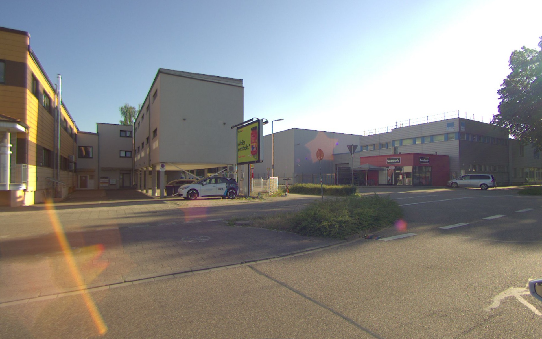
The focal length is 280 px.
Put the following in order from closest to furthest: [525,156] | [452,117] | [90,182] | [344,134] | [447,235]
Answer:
[447,235]
[452,117]
[90,182]
[525,156]
[344,134]

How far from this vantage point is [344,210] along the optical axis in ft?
28.8

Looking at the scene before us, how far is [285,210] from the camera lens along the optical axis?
35.7 ft

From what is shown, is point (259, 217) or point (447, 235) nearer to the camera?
point (447, 235)

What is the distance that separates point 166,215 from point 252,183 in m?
19.3

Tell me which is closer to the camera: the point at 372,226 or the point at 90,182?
the point at 372,226

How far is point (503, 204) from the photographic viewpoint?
1325 centimetres

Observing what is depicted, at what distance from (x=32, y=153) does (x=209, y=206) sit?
515 inches

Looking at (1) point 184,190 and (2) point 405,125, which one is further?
(2) point 405,125

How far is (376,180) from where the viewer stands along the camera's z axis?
37255 mm

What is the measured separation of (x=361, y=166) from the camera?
116ft

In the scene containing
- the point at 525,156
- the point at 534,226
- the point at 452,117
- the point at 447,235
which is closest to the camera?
the point at 447,235

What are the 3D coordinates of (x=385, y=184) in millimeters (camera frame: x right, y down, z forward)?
(13480, 1473, 33220)

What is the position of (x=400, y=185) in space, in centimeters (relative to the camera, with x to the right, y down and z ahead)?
(1503, 154, 3285)

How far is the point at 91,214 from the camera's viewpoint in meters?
9.65

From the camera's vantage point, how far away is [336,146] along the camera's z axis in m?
60.8

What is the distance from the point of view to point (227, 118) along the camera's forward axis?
24553 millimetres

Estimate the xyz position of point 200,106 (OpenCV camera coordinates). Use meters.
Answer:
(-6.10, -5.26, 23.30)

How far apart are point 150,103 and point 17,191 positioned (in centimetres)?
1305

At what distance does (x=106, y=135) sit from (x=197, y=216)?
129 feet

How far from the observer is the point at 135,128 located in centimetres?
3944

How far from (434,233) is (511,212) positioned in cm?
605

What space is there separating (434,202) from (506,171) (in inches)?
1599
